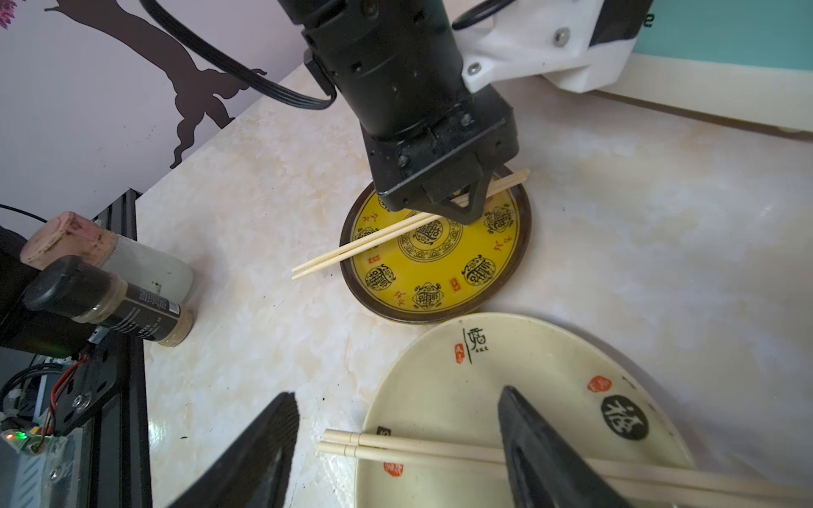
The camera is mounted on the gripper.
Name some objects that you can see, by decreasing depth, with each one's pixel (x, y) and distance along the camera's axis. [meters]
- pink lid jar: [157, 271], 0.284 m
- yellow plate: [443, 269], 0.213 m
- cream plate: [447, 386], 0.171 m

